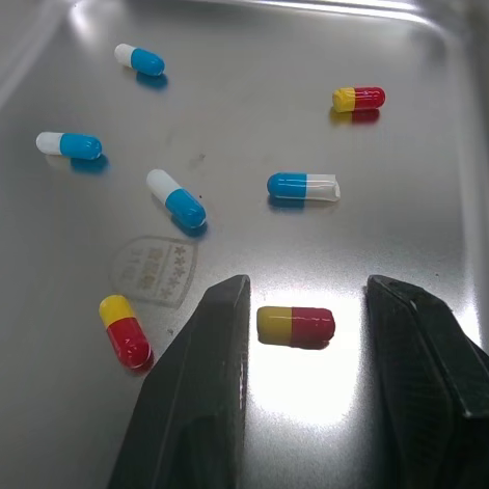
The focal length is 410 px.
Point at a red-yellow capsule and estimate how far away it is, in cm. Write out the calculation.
Position in the image: (295, 326)
Opposite edges: (256, 326), (334, 329)
Span in the image = √((334 - 256)² + (329 - 326)²) = 78 px
Real span ≈ 1.9 cm
Depth = focal length × real span / span in the image = 410 × 1.9 / 78 = 10.0 cm
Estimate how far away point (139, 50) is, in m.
0.14
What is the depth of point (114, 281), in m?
0.11
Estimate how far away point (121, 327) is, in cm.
9.4
